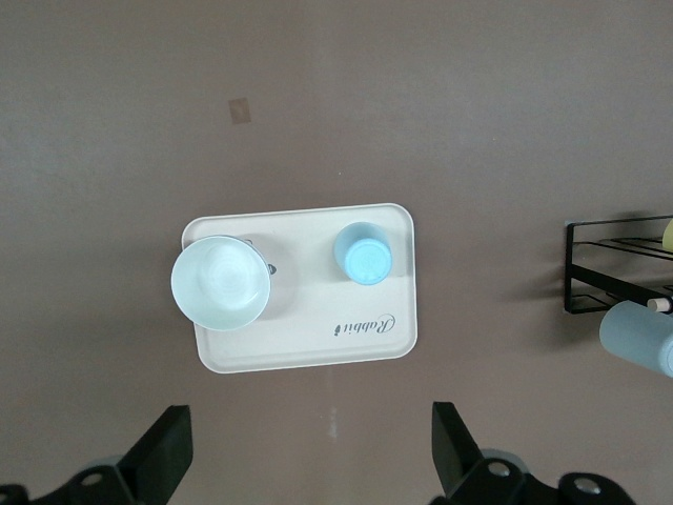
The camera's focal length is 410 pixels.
Relative to the camera, pixel (392,177) sits at a depth of 54.1 centimetres.
Pixel (208,480) appears at a camera distance of 61.1 centimetres.
The distance between the lens and pixel (348,410) is 60.3 centimetres.
Looking through the camera, pixel (75,435) is about 58.5 centimetres away.
The distance of pixel (348,410) from pixel (208,480) is about 23.8 centimetres.
Pixel (319,296) and pixel (639,176) are 47.5 centimetres apart.
The Euclidean distance from pixel (75,435) to pixel (555,49) measures 84.7 centimetres.
Relative to the camera, pixel (639,176) sits at a depth of 56.0 centimetres.
